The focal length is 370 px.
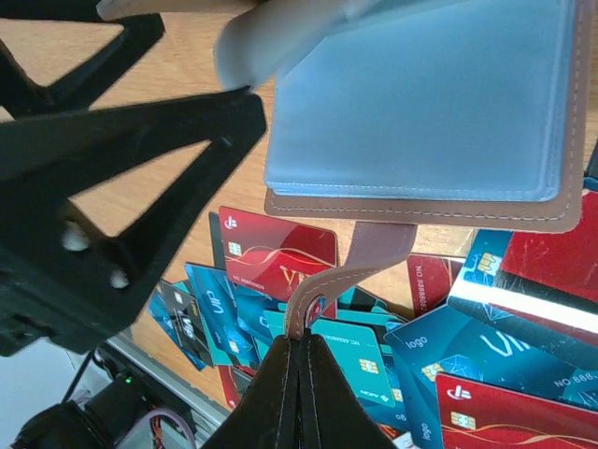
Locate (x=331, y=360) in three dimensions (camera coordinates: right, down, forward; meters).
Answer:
(0.007, 0.028, 0.075)

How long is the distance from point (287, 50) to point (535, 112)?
2.59 inches

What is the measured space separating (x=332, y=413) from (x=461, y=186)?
0.222 feet

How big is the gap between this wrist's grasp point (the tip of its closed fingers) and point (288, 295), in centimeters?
12.9

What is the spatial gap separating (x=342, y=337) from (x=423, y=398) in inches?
2.02

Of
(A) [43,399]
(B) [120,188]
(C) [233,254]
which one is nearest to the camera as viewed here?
(C) [233,254]

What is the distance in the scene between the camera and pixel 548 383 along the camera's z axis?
14.6 centimetres

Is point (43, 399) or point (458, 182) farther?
point (43, 399)

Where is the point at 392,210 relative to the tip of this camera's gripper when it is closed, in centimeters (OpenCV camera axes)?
(2.9, -3.7, 1.7)

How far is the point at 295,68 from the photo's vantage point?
0.424 ft

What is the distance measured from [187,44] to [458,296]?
0.18 m

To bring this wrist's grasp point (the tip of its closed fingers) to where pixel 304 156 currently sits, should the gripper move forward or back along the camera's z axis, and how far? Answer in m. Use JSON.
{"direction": "forward", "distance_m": 0.031}

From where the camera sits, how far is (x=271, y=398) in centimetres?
6.2

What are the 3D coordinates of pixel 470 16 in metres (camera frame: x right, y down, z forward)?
(0.046, -0.054, 0.096)

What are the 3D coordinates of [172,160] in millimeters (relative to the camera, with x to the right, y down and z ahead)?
(-82, -41, 243)

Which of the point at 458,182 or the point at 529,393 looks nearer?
the point at 458,182

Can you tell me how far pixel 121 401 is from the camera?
452 mm

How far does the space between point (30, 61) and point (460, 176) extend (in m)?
0.35

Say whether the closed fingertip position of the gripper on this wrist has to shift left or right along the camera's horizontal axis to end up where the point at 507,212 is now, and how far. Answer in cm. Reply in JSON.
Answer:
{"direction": "right", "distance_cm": 5.5}

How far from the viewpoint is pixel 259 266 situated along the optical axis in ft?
0.75

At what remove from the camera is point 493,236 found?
13.4cm

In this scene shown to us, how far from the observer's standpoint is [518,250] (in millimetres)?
131

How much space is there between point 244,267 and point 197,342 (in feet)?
0.46

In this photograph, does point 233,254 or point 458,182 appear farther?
point 233,254

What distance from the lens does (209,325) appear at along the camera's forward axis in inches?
12.14

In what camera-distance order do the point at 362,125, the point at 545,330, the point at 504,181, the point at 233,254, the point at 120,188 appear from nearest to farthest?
the point at 504,181 < the point at 362,125 < the point at 545,330 < the point at 233,254 < the point at 120,188

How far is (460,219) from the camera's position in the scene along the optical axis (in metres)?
0.10
